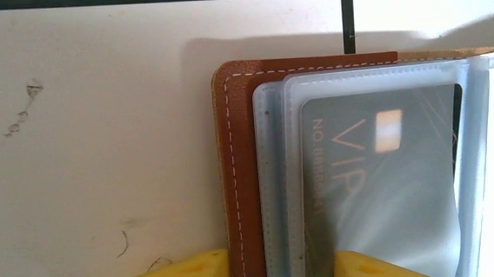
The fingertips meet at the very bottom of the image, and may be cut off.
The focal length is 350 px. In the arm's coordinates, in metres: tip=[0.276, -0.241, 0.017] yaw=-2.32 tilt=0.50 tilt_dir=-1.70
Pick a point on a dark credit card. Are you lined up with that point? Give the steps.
Dark credit card: pixel (383, 174)
Where the gripper would land: (281, 266)
Offset right in the image ≈ 0.027 m
Offset up in the image ≈ 0.025 m
Image right, in the arm's axes = (cos(yaw), sin(yaw)) = (cos(-2.32), sin(-2.32)) = (-0.681, -0.732)
Image up, in the arm's axes = (-sin(yaw), cos(yaw)) = (0.732, -0.681)
Move = offset right * image right + offset up * image up = 0.027 * (-0.681, -0.732) + 0.025 * (0.732, -0.681) = (0.000, -0.037) m
Target = tip + move = (0.276, -0.241) + (0.000, -0.037) = (0.276, -0.278) m
Distance to move = sqrt(0.000^2 + (-0.037)^2) = 0.037 m
Lined up (within 0.02 m)? 0.037 >= 0.02, so no
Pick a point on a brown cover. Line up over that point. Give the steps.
Brown cover: pixel (235, 174)
Where the gripper would land: (281, 266)
Offset right in the image ≈ -0.013 m
Offset up in the image ≈ 0.027 m
Image right, in the arm's axes = (cos(yaw), sin(yaw)) = (cos(-2.32), sin(-2.32)) = (-0.681, -0.732)
Image up, in the arm's axes = (-sin(yaw), cos(yaw)) = (0.732, -0.681)
Move = offset right * image right + offset up * image up = -0.013 * (-0.681, -0.732) + 0.027 * (0.732, -0.681) = (0.029, -0.009) m
Target = tip + move = (0.276, -0.241) + (0.029, -0.009) = (0.305, -0.250) m
Distance to move = sqrt(0.029^2 + (-0.009)^2) = 0.030 m
Lined up to begin with (within 0.02 m)? 0.030 >= 0.02, so no
